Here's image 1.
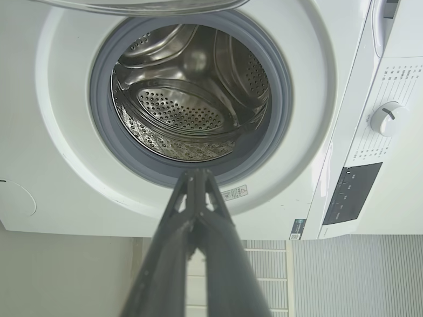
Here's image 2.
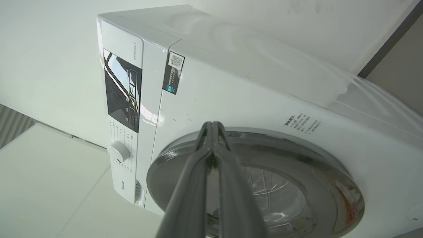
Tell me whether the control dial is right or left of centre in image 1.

right

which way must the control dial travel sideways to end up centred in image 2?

right

